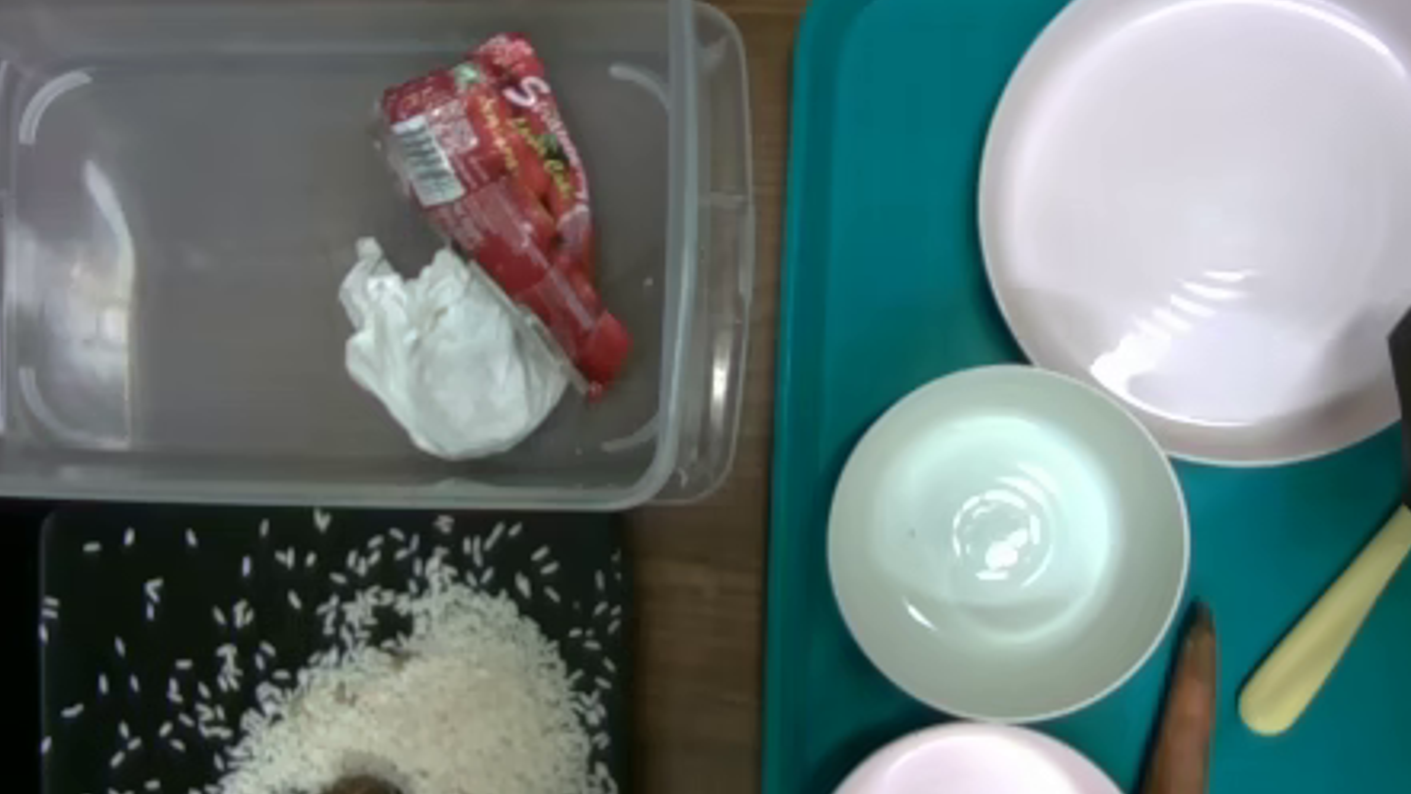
Can I get the width of the bowl seen at x=1009, y=523?
about 0.12 metres
How long would a straight line from the plate seen at x=1249, y=190 to the bowl seen at x=1009, y=523 be?
about 0.15 metres
